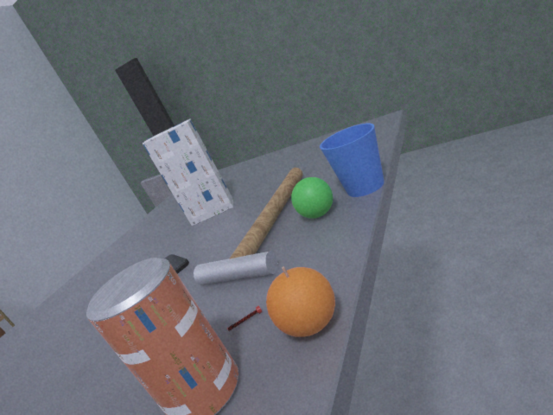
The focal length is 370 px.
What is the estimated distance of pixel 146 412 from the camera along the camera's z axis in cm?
32.2

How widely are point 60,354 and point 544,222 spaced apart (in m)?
1.808

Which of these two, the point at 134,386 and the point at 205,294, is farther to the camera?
the point at 205,294

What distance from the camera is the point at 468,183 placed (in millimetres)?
2105

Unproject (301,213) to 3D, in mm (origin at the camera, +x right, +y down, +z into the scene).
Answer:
(34, 8, 496)

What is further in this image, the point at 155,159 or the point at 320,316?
the point at 155,159

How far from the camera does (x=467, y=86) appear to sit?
2.496 metres

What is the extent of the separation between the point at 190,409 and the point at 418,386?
112.8cm

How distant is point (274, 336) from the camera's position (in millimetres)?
338

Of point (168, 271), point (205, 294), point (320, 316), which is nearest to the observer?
point (168, 271)

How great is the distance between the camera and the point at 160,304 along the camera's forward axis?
0.252 m

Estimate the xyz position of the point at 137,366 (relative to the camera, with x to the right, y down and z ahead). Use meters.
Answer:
(-0.097, 0.111, 0.259)

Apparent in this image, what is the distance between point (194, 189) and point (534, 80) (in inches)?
100.81

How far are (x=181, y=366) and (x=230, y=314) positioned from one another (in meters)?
0.137

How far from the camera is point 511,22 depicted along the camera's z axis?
223.6 cm

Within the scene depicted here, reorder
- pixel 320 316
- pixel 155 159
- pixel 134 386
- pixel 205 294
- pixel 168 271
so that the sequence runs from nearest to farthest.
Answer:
pixel 168 271
pixel 320 316
pixel 134 386
pixel 205 294
pixel 155 159

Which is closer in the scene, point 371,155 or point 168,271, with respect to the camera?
point 168,271

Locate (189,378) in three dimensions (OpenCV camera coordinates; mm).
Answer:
(-63, 124, 268)

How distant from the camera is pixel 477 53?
237.8cm

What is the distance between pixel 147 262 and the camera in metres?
0.287

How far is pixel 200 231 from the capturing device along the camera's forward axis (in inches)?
26.37

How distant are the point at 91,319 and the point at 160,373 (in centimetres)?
6.1

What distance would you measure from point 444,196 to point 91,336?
201.9cm
